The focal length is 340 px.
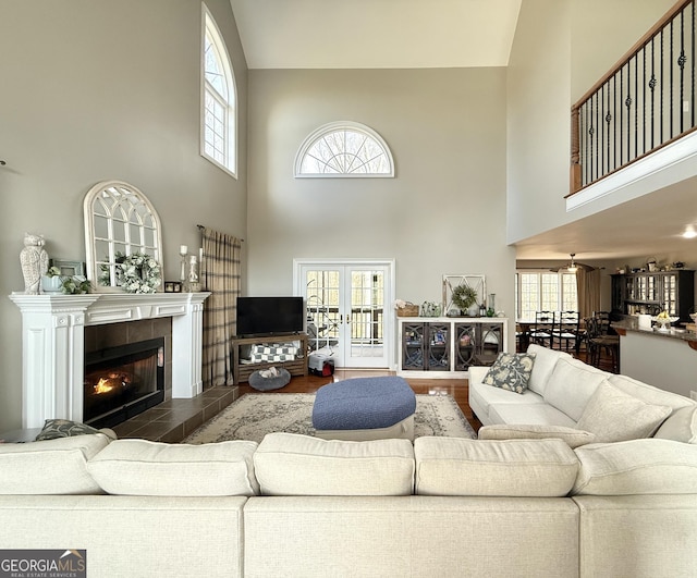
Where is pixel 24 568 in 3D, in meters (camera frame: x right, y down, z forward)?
(-1.16, 1.00, 1.20)

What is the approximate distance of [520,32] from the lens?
5.23 m

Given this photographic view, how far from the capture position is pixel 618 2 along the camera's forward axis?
3740 millimetres

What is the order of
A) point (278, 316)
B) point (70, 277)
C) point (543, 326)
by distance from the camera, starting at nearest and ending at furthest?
point (70, 277)
point (278, 316)
point (543, 326)

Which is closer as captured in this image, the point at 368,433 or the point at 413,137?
the point at 368,433

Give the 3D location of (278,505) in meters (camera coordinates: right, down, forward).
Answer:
(-0.25, 0.77, 1.20)

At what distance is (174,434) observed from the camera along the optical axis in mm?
3115

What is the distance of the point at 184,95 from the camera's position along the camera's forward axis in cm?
402

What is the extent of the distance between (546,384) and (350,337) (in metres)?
3.45

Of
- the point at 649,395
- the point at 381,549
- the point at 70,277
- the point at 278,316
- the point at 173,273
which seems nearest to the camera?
the point at 381,549

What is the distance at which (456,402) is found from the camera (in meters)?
4.28

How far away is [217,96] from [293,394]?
452 cm

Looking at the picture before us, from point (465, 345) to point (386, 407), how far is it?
10.3 ft

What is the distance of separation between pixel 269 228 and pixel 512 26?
5125mm

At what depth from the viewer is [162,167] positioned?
3650mm

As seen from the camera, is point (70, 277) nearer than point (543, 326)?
Yes

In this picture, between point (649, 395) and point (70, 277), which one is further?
point (70, 277)

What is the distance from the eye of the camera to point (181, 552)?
1185 millimetres

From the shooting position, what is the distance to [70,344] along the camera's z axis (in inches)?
96.4

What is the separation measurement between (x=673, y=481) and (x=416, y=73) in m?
6.38

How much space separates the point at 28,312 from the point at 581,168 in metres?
5.18

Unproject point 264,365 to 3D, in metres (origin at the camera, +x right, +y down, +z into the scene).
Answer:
(-1.32, 1.19, 5.25)

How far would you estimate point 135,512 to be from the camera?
3.89ft
